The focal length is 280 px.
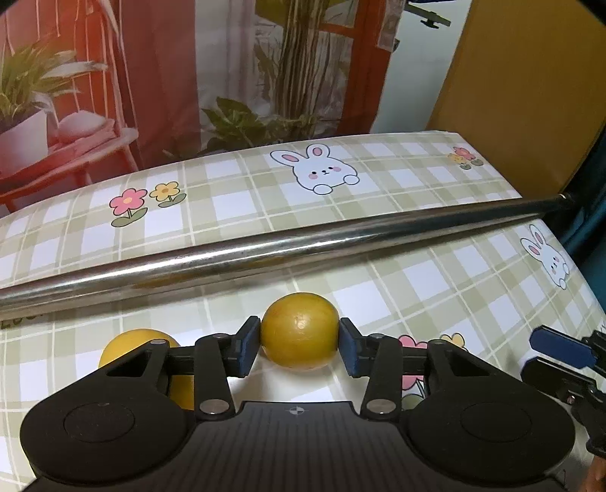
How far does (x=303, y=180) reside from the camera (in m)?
0.28

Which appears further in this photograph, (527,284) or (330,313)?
(527,284)

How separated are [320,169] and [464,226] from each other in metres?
0.16

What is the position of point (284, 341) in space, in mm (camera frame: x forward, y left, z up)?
(131, 7, -40)

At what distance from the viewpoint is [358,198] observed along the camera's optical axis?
0.27 metres

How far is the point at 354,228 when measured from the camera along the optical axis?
205 mm

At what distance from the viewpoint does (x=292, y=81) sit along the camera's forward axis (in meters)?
0.43

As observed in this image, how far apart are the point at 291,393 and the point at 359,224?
0.412ft

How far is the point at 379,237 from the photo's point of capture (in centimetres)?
21.0

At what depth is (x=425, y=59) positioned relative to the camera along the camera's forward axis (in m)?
0.65

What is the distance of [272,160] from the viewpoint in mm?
292

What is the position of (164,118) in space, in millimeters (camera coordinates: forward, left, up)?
(386, 218, 222)

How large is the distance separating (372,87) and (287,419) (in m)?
0.60

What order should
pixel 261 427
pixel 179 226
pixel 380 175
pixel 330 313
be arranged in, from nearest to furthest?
pixel 261 427 < pixel 330 313 < pixel 179 226 < pixel 380 175

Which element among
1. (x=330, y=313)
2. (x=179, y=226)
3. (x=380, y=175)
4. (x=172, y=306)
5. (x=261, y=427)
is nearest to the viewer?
(x=261, y=427)

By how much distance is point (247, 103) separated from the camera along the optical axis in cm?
43.1

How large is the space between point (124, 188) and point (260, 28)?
31.3 centimetres

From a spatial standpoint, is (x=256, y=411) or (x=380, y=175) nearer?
(x=256, y=411)

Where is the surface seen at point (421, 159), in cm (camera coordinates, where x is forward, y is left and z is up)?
(33.5, -15.8, 12.6)

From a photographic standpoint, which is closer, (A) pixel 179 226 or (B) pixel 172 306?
(B) pixel 172 306

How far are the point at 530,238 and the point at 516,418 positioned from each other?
1.103ft

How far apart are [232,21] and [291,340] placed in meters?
0.43

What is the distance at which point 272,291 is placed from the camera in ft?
0.64
